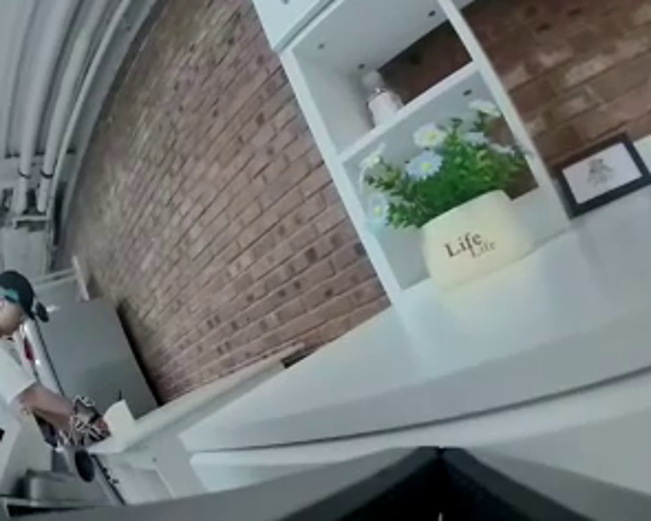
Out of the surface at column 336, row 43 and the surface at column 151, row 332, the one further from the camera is the surface at column 151, row 332.
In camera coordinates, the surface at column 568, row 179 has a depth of 48cm.
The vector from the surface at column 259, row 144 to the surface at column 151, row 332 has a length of 140cm.
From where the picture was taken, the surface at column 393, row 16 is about 55cm away.
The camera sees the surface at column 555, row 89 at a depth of 54cm.
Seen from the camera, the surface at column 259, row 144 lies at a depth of 111cm.
